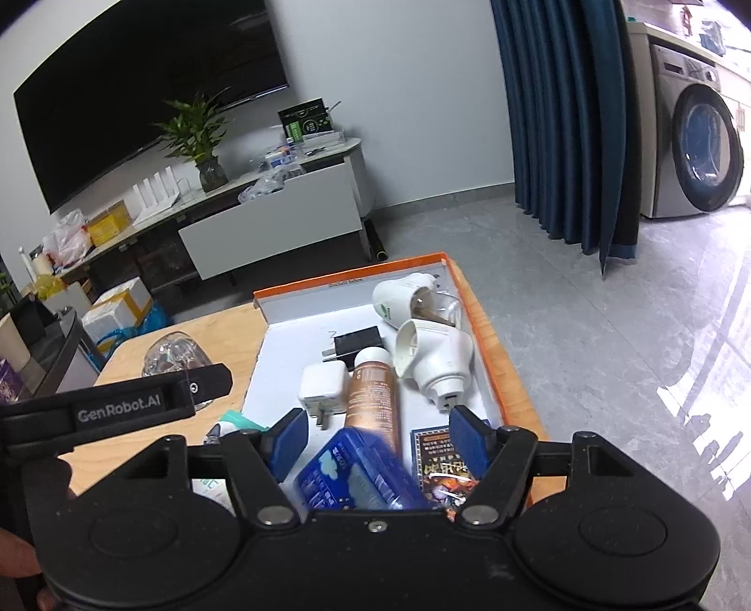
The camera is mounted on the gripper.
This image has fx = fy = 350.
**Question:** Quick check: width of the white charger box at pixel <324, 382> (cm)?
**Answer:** 3.9 cm

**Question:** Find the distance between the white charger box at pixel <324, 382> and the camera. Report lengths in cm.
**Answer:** 27.7 cm

